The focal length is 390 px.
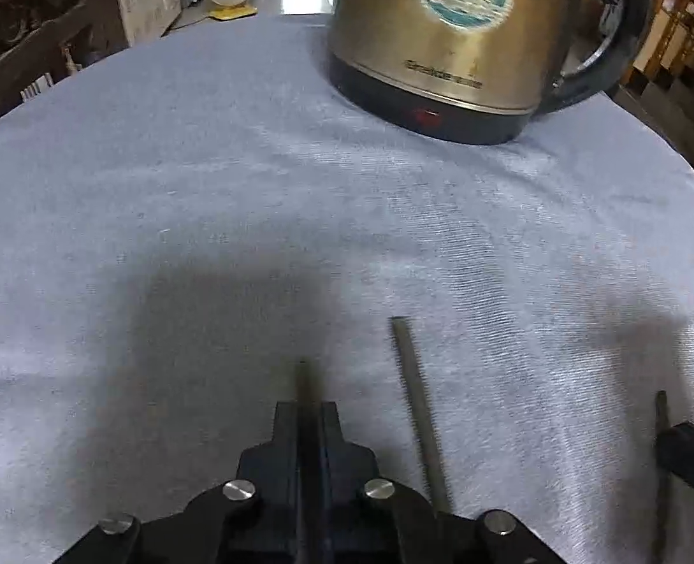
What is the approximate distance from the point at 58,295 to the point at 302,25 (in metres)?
0.319

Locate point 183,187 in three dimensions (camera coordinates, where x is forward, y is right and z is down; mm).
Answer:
(175, -78, -48)

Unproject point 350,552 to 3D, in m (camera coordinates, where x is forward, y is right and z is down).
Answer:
(0.064, 0.002, 0.053)

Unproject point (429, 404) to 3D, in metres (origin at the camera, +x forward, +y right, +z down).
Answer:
(0.133, 0.030, 0.043)

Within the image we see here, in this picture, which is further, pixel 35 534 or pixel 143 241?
pixel 143 241

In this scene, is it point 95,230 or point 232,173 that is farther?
point 232,173

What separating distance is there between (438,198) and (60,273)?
0.603 ft

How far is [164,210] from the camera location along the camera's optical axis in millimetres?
166

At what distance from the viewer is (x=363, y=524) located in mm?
71

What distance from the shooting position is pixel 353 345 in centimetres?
14.1

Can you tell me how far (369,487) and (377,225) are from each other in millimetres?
122

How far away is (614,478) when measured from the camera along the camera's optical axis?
0.123 metres

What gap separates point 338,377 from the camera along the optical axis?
13.4cm

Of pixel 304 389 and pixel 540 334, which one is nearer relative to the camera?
pixel 304 389

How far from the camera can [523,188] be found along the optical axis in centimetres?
21.0

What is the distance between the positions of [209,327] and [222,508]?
81 millimetres

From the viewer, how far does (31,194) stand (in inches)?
6.43

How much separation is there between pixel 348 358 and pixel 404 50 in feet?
0.541

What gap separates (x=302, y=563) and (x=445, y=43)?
235 mm

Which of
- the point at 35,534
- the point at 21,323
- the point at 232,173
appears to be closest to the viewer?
the point at 35,534

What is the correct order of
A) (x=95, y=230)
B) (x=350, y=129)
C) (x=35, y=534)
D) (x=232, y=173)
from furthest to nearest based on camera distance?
(x=350, y=129), (x=232, y=173), (x=95, y=230), (x=35, y=534)

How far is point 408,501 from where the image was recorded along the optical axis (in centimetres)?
7.3

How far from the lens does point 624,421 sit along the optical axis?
139 millimetres
